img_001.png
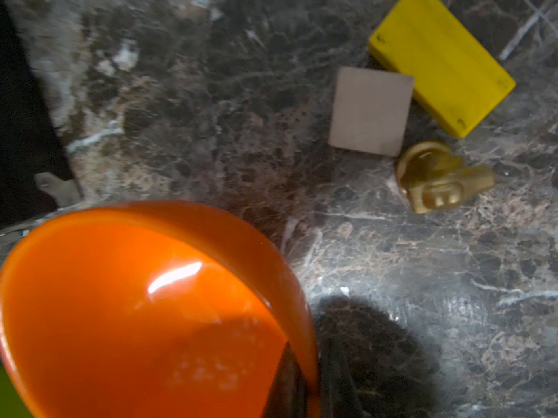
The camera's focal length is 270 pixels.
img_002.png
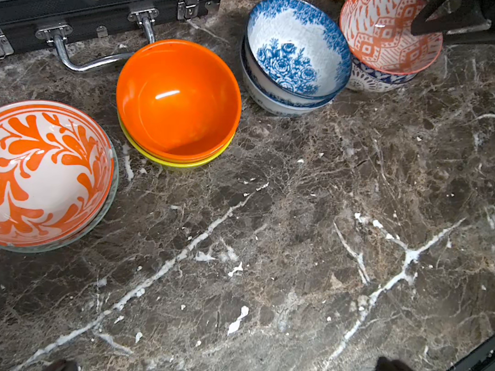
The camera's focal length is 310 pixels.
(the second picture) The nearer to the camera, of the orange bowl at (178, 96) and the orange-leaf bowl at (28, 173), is the orange-leaf bowl.
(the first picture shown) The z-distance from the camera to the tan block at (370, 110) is 108 mm.
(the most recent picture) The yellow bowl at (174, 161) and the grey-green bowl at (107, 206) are 64 mm apart.
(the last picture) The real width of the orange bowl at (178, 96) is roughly 111 mm.
